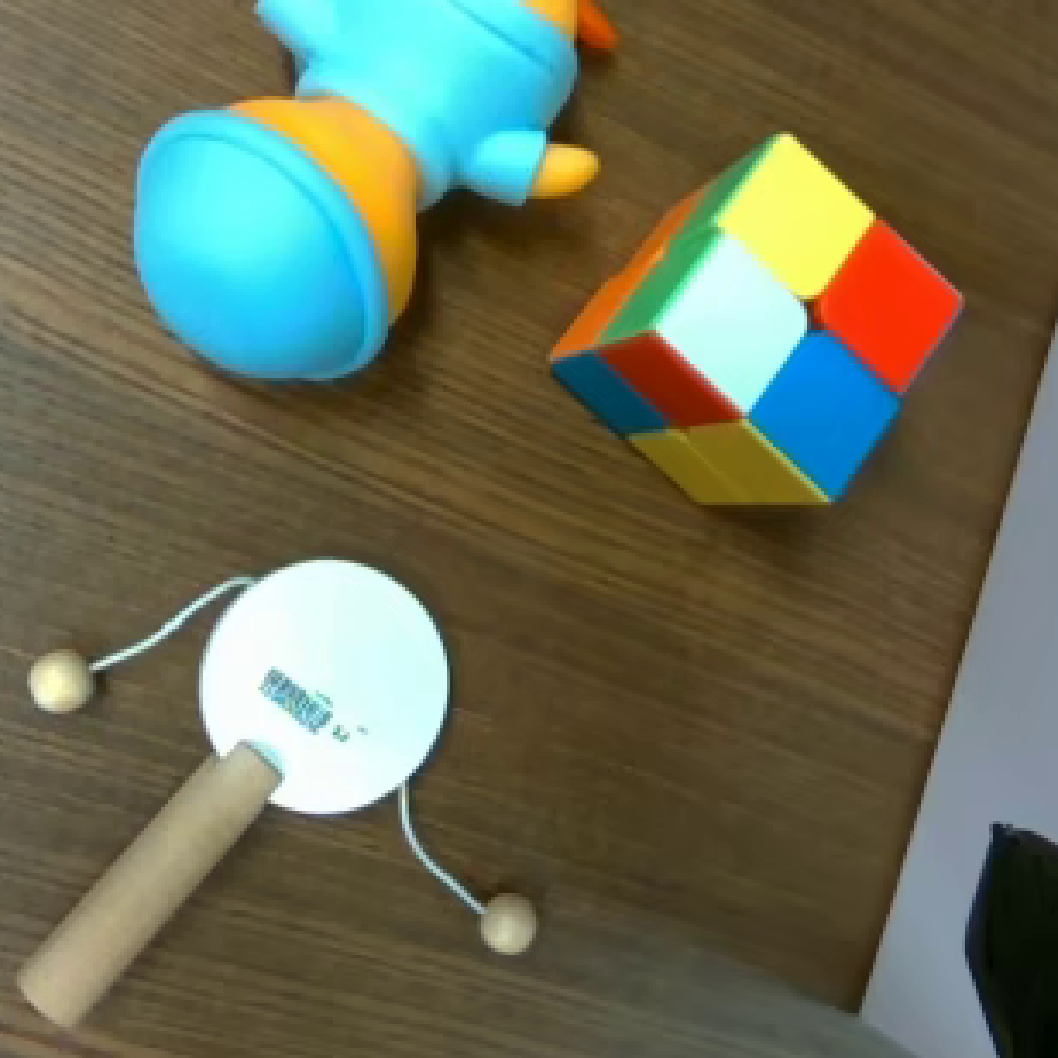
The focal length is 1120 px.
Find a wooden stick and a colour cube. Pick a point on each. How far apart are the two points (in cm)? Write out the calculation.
Wooden stick: pixel (218, 802), depth ≈ 21.0 cm
Colour cube: pixel (743, 352), depth ≈ 20.2 cm
Gap across the image ≈ 12.8 cm
Depth gap = 21.0 - 20.2 = 0.8 cm
Straight-line distance = √(gap across the image² + depth gap²) = √(12.8² + 0.8²) = 12.8 cm
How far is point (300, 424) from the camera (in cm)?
23.2
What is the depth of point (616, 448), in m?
0.25
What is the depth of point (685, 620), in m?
0.25
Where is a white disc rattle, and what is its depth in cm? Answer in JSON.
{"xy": [324, 671], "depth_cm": 22.1}
